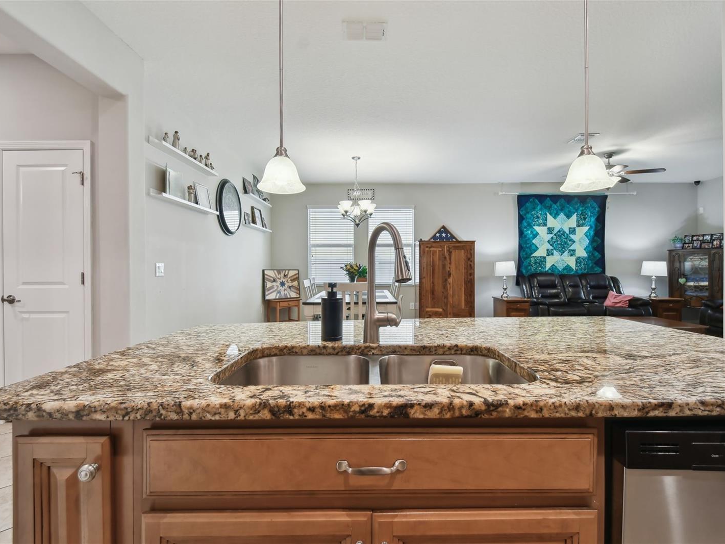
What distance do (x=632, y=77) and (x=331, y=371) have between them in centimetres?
331

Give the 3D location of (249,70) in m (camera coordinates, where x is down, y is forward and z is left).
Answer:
(-1.51, 2.79, 0.84)

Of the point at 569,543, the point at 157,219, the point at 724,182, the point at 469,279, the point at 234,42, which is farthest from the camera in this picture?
the point at 469,279

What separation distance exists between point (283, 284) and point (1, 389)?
543 cm

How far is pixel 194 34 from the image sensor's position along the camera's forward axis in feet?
7.81

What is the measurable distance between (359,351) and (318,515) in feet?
1.73

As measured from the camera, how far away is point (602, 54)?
2517 mm

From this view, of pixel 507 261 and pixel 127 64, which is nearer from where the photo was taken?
pixel 127 64

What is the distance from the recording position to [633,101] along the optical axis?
3195mm

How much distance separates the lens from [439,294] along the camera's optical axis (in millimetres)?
5872

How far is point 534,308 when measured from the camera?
226 inches

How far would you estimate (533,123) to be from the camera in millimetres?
3749

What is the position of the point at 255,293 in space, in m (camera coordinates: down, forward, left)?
(0.33, 5.67, 1.62)

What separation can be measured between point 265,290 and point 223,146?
2.37 meters

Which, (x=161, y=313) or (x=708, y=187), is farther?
(x=708, y=187)

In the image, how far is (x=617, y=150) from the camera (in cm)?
457

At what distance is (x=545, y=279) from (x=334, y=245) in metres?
3.66

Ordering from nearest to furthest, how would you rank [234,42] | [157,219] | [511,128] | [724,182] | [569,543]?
[569,543]
[724,182]
[234,42]
[157,219]
[511,128]

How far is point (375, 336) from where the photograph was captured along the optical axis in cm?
121

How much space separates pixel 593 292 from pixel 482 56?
4923mm

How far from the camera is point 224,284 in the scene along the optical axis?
440cm

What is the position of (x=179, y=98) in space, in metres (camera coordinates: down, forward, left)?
(-1.50, 3.24, 1.58)

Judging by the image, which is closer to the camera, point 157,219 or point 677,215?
point 157,219
